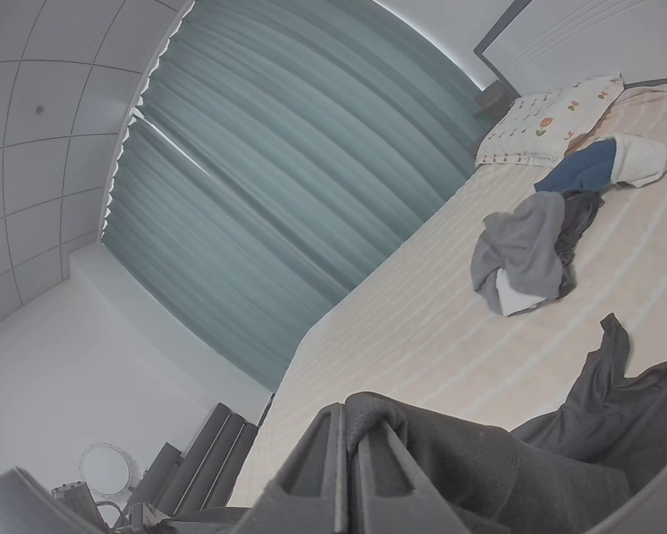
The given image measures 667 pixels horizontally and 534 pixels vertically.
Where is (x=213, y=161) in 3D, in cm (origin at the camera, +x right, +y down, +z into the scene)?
(-93.0, -82.2, 166.6)

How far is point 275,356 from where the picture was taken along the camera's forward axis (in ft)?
7.645

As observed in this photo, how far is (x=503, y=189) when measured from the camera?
28.23 inches

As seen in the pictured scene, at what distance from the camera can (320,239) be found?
5.739 feet

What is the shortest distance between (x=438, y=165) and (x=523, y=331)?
135.7 centimetres

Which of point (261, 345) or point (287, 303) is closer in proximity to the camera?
point (287, 303)

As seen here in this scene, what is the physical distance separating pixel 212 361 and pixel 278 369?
0.771 metres

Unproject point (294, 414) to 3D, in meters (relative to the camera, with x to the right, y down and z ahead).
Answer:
(-0.159, 0.581, 0.841)

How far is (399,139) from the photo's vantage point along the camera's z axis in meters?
1.389

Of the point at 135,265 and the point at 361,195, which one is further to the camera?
the point at 135,265

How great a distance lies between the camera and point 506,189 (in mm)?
703

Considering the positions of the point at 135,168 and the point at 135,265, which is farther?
the point at 135,265

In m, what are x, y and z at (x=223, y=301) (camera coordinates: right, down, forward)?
(-1.069, 0.328, 2.185)

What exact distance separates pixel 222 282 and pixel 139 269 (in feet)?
3.991

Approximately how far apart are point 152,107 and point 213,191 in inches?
40.72

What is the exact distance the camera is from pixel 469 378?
0.365 meters

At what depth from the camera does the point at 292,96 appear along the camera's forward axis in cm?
139.4

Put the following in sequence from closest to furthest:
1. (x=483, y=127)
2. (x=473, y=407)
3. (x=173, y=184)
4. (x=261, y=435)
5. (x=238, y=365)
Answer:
(x=473, y=407) < (x=261, y=435) < (x=483, y=127) < (x=173, y=184) < (x=238, y=365)

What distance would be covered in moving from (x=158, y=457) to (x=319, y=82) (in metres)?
3.086

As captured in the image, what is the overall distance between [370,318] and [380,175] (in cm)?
99.1

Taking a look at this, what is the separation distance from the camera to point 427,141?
1.360m

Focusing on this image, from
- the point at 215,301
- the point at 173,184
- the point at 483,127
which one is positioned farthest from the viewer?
the point at 215,301

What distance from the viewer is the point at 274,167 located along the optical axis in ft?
5.266
